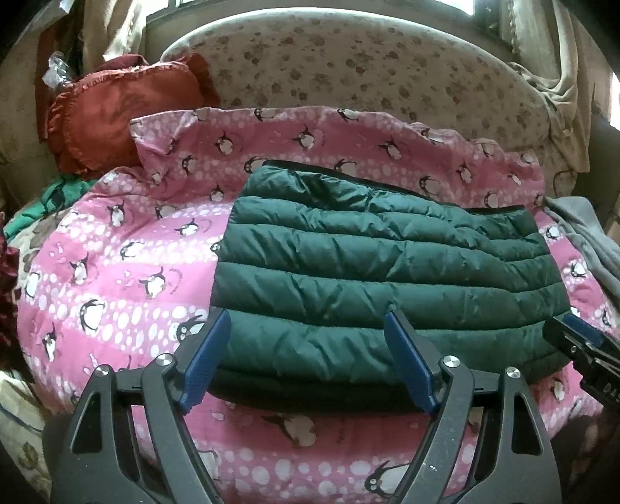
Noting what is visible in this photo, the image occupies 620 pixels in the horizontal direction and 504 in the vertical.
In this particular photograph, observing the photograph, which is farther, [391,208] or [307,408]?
[391,208]

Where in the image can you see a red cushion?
(116, 116)

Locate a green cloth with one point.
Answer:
[58, 197]

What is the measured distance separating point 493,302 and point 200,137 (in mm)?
596

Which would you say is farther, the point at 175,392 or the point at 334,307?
the point at 334,307

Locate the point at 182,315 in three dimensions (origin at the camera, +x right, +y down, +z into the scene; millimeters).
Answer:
(-136, 67, 231)

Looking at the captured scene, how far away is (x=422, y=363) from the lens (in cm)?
7.3

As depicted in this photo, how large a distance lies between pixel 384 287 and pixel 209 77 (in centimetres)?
64.3

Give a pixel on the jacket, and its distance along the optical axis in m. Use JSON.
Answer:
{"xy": [387, 287], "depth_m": 0.178}

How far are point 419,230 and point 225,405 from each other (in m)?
0.243

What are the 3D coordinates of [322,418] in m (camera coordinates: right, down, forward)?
(0.013, 0.145, 0.174)

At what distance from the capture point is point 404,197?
0.248 meters

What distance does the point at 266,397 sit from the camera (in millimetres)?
147

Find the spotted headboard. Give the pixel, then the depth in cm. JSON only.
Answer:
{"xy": [348, 69], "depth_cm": 42.6}

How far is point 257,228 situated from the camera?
0.211m

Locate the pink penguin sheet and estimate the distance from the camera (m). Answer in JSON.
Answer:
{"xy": [116, 271], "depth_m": 0.284}

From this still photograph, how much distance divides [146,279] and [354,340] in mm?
281

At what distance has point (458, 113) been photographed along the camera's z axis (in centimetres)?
43.0

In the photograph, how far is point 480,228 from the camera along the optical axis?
0.813 feet

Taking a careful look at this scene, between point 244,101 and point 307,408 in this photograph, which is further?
point 244,101

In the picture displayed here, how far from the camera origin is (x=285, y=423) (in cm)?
17.0

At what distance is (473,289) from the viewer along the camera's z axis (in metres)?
0.172
